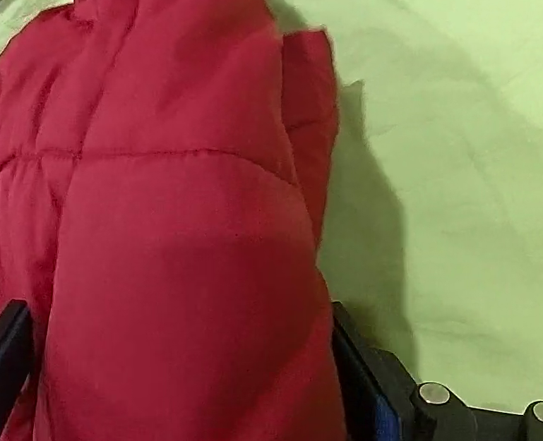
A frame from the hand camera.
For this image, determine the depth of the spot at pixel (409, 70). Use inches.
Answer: 5.7 in
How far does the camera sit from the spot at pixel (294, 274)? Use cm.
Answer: 8.7 cm
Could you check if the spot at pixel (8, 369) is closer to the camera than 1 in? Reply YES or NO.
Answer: NO
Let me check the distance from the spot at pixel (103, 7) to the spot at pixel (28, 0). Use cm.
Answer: 39.5 cm
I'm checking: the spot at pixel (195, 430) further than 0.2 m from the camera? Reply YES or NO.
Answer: NO
